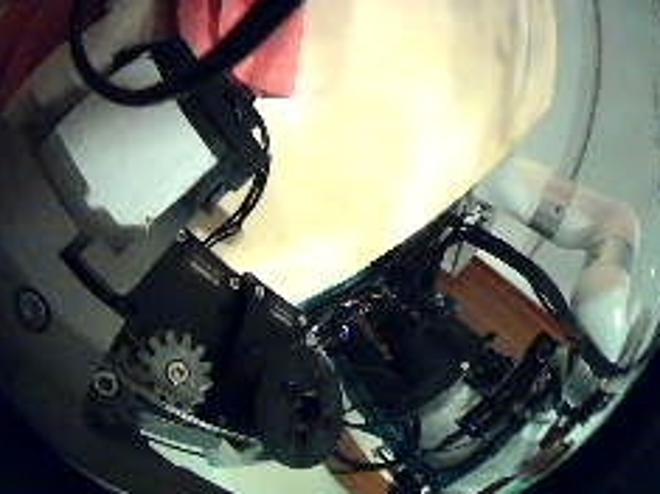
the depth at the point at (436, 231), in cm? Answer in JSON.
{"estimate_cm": 35.3}
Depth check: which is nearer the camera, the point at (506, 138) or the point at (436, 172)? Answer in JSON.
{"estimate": "point at (436, 172)"}
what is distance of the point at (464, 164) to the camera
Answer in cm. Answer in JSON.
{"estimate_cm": 18.4}
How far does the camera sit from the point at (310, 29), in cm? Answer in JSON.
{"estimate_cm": 5.4}
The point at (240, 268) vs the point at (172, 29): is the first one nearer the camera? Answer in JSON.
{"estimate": false}
